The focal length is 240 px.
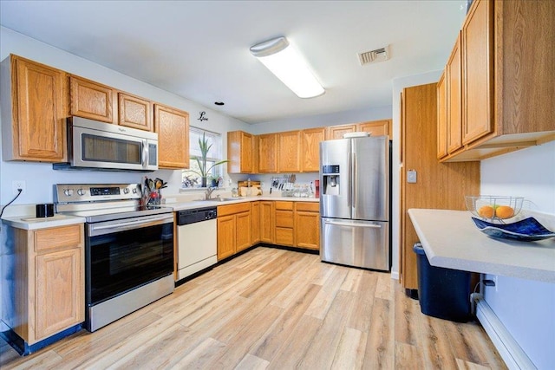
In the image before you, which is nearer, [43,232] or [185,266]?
[43,232]

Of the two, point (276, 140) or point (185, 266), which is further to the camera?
point (276, 140)

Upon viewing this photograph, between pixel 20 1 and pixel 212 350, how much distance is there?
2749 millimetres

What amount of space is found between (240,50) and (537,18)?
2017mm

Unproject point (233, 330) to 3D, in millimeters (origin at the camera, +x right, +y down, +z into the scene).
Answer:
(-346, 1151, 1859)

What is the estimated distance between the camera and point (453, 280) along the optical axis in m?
1.96

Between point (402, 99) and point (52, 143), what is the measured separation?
3.21 meters

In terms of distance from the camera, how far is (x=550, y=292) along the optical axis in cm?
117

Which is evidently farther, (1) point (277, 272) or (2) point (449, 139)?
(1) point (277, 272)

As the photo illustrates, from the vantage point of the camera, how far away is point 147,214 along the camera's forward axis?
7.40 feet

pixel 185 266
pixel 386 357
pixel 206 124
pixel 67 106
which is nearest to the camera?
pixel 386 357

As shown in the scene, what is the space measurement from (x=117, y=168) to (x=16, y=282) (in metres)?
1.11

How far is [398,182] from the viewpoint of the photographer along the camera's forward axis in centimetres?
287

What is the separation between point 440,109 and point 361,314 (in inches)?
76.7

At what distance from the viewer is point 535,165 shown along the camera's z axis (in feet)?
4.38

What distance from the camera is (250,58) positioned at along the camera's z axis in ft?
7.87

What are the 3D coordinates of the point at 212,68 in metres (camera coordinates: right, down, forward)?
(-0.71, -1.29, 2.59)

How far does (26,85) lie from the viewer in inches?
70.2

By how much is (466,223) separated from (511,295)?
0.56m

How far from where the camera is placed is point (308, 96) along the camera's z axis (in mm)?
3221

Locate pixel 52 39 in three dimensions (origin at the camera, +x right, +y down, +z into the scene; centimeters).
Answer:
(-196, -127, 205)

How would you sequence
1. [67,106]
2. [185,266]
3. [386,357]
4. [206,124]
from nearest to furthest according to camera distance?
[386,357] → [67,106] → [185,266] → [206,124]

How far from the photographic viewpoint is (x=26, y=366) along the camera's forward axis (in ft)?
4.97
